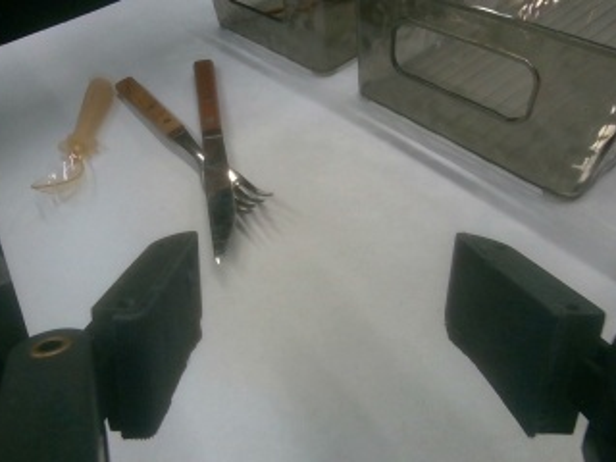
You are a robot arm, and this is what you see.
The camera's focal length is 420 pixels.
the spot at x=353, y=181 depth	23.7 cm.
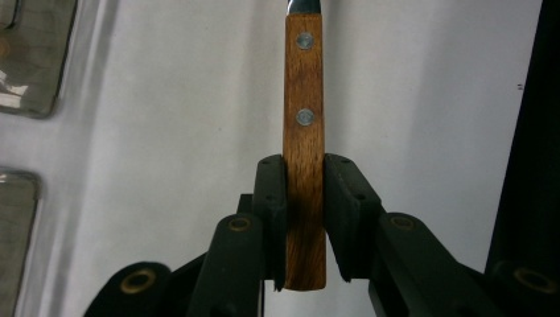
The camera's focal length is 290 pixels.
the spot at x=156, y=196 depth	15.5 cm.
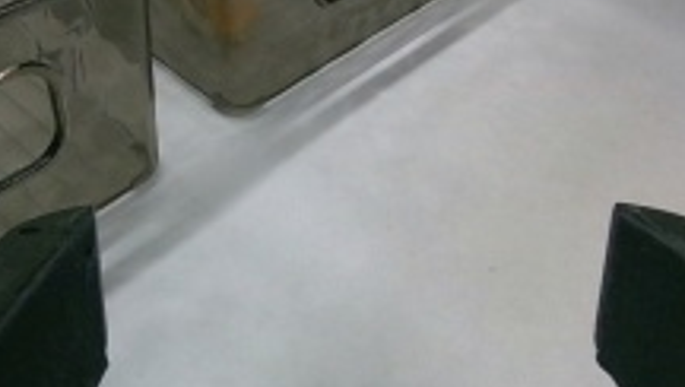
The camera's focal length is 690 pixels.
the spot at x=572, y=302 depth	20.3 cm.
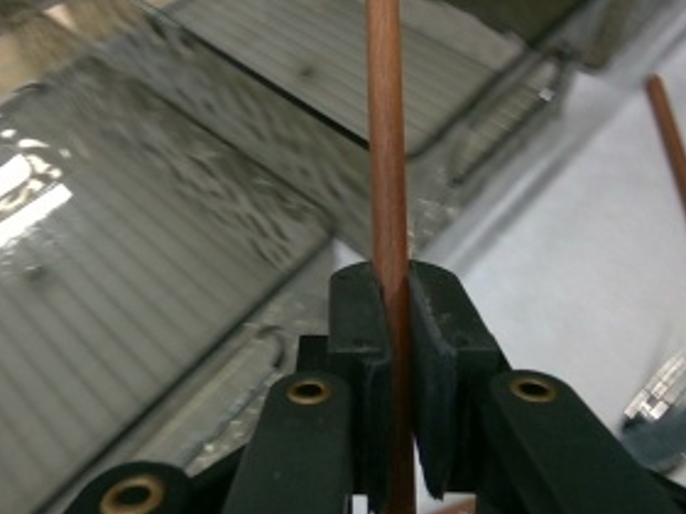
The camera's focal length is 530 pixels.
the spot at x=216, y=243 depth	25.2 cm.
